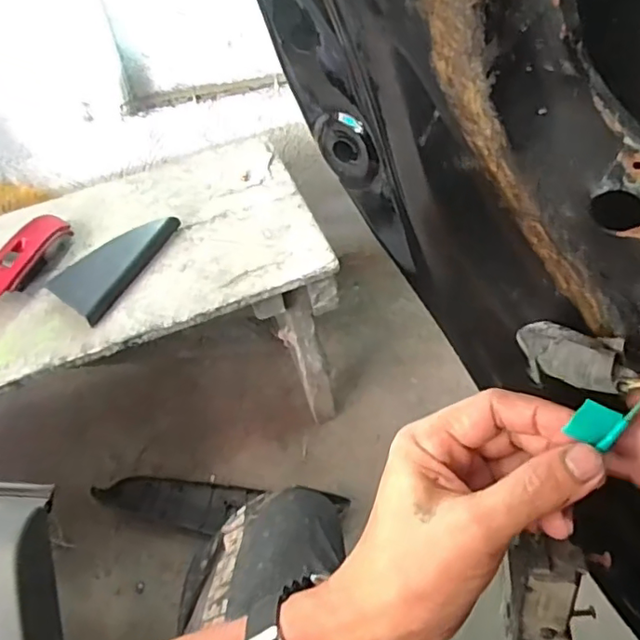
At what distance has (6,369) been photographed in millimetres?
668

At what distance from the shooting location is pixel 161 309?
70.0 cm

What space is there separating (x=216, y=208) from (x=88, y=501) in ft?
1.811

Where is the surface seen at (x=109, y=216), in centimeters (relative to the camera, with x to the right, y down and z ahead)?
(-30.1, -14.8, 80.7)

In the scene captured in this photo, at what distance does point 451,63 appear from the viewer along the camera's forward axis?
20.0 centimetres

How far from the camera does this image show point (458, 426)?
0.855 ft

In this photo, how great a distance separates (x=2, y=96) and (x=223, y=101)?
31.8 cm

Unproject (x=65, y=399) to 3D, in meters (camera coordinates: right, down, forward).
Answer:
(-0.501, 0.157, 1.111)

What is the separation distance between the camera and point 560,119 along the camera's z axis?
20.2 cm

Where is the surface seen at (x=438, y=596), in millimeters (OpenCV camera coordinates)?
(49, 114, 233)

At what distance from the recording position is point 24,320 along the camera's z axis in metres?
0.703

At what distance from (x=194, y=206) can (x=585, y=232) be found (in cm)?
66.3

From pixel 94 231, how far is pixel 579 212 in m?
0.711

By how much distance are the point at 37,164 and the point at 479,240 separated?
869 mm

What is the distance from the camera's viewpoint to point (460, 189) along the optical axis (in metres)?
0.247

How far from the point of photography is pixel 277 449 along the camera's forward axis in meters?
1.008

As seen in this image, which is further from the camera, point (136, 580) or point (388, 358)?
point (388, 358)

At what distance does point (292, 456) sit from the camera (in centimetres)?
101.1

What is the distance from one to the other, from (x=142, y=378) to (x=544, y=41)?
1.026 meters

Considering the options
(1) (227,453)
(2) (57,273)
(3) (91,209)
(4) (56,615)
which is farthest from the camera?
(1) (227,453)

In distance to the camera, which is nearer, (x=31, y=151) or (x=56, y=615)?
(x=56, y=615)

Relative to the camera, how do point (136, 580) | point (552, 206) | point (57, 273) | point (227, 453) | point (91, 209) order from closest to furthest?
1. point (552, 206)
2. point (57, 273)
3. point (91, 209)
4. point (136, 580)
5. point (227, 453)

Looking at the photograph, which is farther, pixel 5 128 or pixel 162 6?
pixel 5 128
